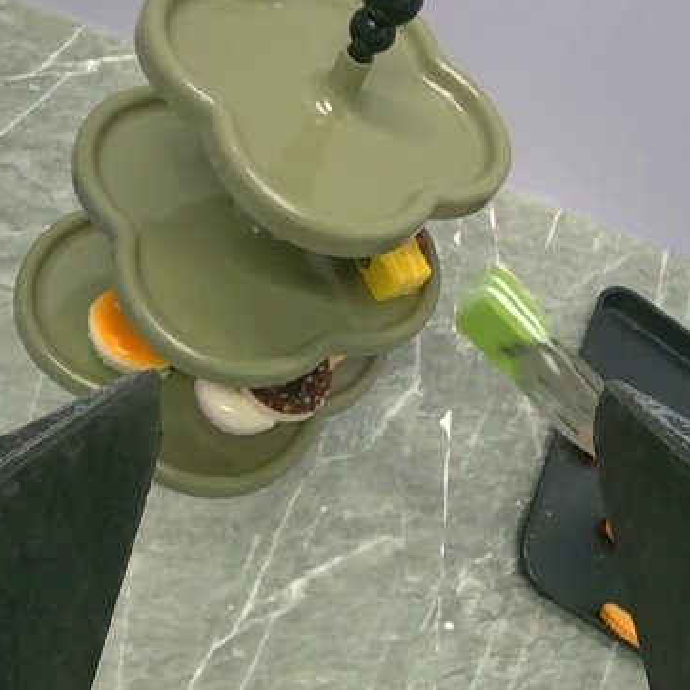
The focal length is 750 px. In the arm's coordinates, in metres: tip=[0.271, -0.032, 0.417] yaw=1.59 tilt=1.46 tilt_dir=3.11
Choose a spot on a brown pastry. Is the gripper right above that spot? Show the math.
Brown pastry: pixel (290, 403)
Spot straight below the gripper: (108, 648)
Error right in the image: about 0.078 m
Error up in the image: about 0.154 m
Image right, in the arm's axes = (cos(yaw), sin(yaw)) = (cos(1.59), sin(1.59)) = (-0.019, 1.000)
Image up, in the arm's axes = (-sin(yaw), cos(yaw)) = (-1.000, -0.019)
Move = error right * image right + error up * image up = 0.078 * (-0.019, 1.000) + 0.154 * (-1.000, -0.019) = (-0.155, 0.075) m
New position = tip + move = (0.271, -0.032) + (-0.155, 0.075) = (0.116, 0.043) m
Length of the move = sqrt((-0.155)^2 + 0.075^2) = 0.172 m
Lined up (within 0.02 m)? 0.172 >= 0.02, so no
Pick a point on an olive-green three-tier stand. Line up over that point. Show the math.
Olive-green three-tier stand: pixel (304, 128)
Spot straight below the gripper: (108, 648)
Error right in the image: about 0.014 m
Error up in the image: about 0.209 m
Image right, in the arm's axes = (cos(yaw), sin(yaw)) = (cos(1.59), sin(1.59)) = (-0.019, 1.000)
Image up, in the arm's axes = (-sin(yaw), cos(yaw)) = (-1.000, -0.019)
Move = error right * image right + error up * image up = 0.014 * (-0.019, 1.000) + 0.209 * (-1.000, -0.019) = (-0.209, 0.010) m
New position = tip + move = (0.271, -0.032) + (-0.209, 0.010) = (0.062, -0.022) m
Length of the move = sqrt((-0.209)^2 + 0.010^2) = 0.209 m
Lined up to begin with (within 0.02 m)? 0.209 >= 0.02, so no
